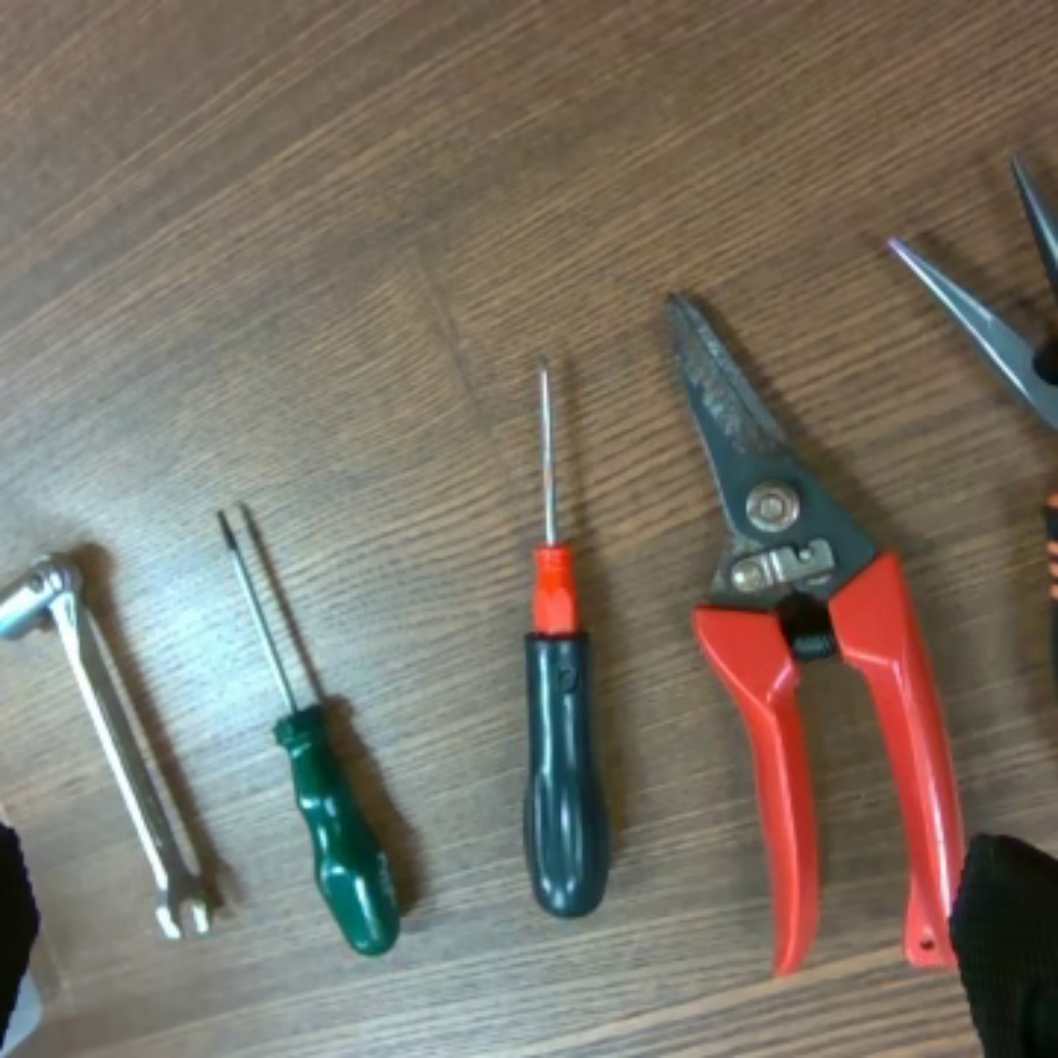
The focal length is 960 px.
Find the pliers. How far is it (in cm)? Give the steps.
Position in the image: (809, 598)
Endpoints: (707, 656), (913, 608)
Size in pixels = √((913 - 707)² + (656 - 608)²) = 212 px
Physical size ≈ 4.9 cm
Distance = focal length × physical size / size in pixels = 960 × 4.9 / 212 = 22.2 cm
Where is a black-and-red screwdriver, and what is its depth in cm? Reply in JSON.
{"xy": [568, 821], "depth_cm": 24.5}
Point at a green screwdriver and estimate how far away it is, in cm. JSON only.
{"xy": [354, 865], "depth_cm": 27.1}
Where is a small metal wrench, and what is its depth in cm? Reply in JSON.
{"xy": [39, 601], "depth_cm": 30.3}
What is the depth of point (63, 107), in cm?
30.3
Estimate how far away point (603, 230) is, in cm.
25.1
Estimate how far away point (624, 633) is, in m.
0.257
